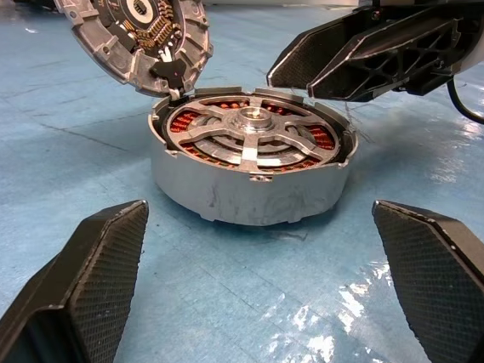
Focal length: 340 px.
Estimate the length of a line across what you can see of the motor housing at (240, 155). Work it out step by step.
Actual size ≈ 7.8 cm
Opposite edges: (152, 147), (348, 166)
Size in pixels = √((348 - 152)² + (166 - 147)²) = 197 px
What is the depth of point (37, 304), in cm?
5.8
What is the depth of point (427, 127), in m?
0.254
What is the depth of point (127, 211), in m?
0.090
